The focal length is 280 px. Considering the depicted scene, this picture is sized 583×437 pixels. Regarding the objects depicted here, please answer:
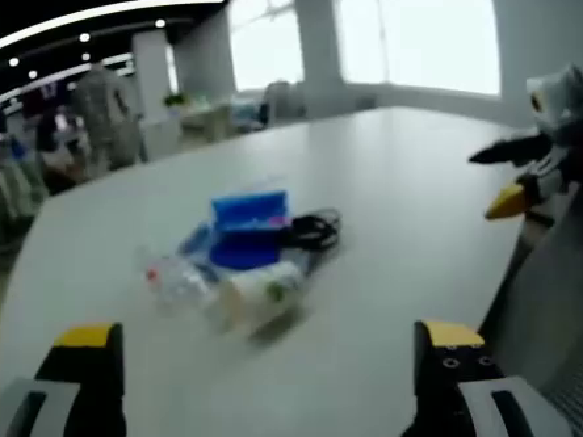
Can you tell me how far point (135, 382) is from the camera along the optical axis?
22.6 cm

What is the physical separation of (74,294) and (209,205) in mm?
355

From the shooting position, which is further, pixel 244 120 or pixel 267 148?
pixel 244 120

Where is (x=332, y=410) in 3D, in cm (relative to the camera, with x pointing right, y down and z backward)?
(4.2, 17.3, -20.7)

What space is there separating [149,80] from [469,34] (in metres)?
5.34

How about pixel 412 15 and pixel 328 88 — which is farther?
pixel 412 15

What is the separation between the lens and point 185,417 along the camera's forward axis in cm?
19.8

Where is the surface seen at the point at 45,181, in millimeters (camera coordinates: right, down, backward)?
(-2030, -293, -1626)

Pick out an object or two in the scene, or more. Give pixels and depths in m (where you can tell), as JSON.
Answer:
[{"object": "blue round lid", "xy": [243, 252], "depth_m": 0.419}, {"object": "clear plastic bottle", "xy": [175, 280]}, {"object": "paper cup", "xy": [263, 294], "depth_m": 0.274}, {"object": "blue packet", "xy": [251, 214], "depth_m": 0.446}, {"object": "coiled black cable", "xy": [314, 231]}, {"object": "white table", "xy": [385, 166], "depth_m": 0.757}]

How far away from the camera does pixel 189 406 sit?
210 mm

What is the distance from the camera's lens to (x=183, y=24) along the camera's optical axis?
15.383ft

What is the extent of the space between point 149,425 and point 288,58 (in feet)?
12.91

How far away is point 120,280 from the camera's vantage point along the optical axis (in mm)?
381

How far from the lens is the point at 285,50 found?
10.822 ft

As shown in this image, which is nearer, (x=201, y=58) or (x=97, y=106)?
(x=97, y=106)

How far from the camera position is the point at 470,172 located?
0.67 metres

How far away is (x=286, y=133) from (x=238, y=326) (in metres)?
1.06

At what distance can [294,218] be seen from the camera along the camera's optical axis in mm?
484
